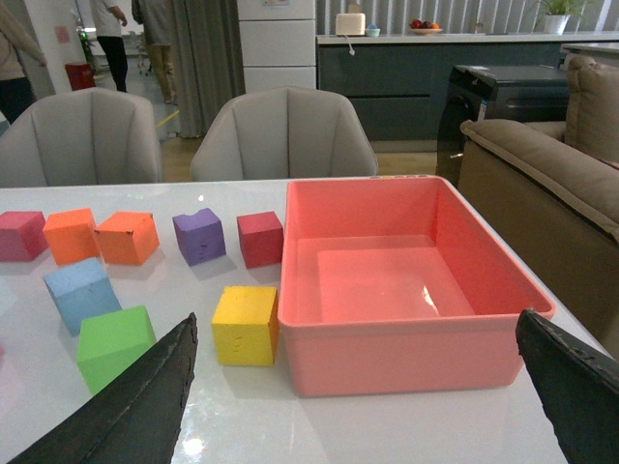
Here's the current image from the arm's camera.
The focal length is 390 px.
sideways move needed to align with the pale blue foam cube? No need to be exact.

Left 268 mm.

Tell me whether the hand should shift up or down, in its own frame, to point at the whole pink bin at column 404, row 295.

Down.

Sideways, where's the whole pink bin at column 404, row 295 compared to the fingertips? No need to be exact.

Right 116 mm.

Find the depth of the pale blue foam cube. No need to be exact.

~432 mm.

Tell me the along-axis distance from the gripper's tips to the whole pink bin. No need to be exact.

~329 mm.

